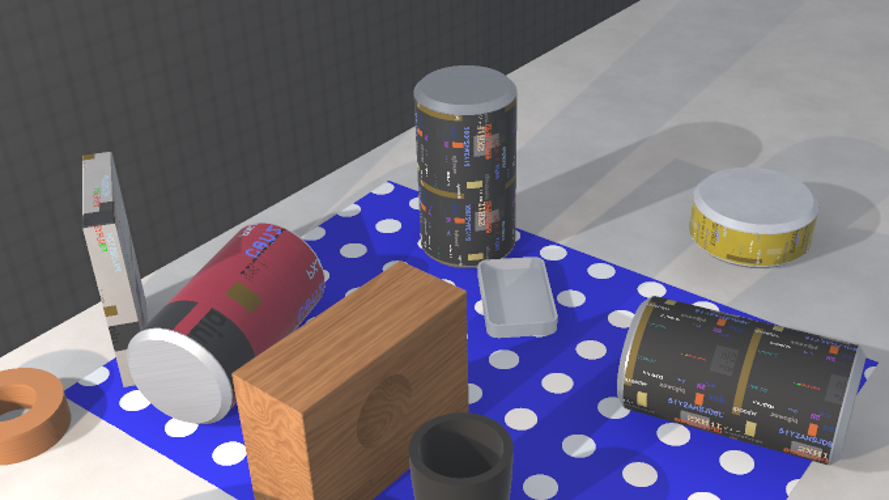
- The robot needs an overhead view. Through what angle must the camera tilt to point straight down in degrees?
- 57 degrees
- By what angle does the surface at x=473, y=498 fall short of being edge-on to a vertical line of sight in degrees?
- 2 degrees
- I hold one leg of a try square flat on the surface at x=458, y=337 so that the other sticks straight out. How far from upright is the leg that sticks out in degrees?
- 90 degrees
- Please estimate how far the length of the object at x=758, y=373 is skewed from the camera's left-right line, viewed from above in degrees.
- 26 degrees
